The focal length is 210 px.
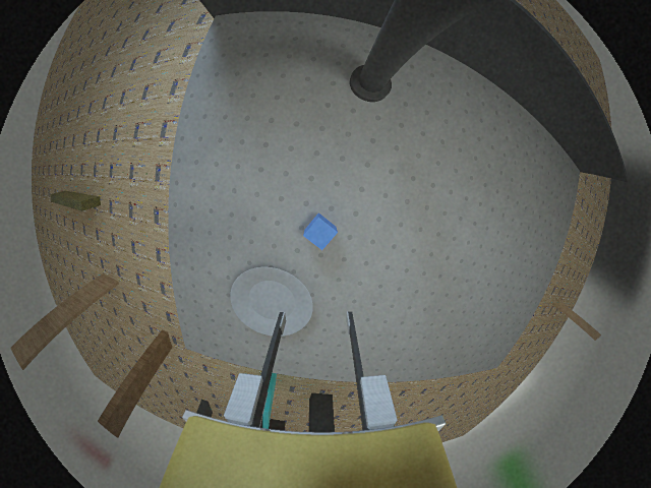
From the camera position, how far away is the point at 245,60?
13.22 inches

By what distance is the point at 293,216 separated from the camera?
462 millimetres

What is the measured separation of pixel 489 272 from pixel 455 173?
34.7 cm

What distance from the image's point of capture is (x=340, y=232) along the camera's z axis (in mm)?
477

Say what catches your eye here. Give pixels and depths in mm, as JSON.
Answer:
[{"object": "plate", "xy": [271, 298], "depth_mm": 524}, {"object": "cube", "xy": [320, 231], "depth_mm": 424}]

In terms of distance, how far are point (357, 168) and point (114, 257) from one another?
2055 mm

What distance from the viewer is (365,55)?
1.123ft

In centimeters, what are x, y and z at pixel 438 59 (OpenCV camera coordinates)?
(28.3, -46.0, 33.6)

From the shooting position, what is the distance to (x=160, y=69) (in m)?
0.775

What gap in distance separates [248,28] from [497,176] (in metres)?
0.753

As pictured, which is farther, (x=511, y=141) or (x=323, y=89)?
(x=511, y=141)

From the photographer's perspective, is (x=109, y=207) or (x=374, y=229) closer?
(x=374, y=229)

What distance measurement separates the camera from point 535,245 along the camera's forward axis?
510 mm

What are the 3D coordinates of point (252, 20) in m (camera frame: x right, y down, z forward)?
(-0.178, -0.546, 0.293)

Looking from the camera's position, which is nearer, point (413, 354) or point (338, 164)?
point (338, 164)

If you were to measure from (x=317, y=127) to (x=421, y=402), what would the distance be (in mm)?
2876

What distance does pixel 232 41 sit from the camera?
1.021 feet

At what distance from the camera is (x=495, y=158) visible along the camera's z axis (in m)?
0.419
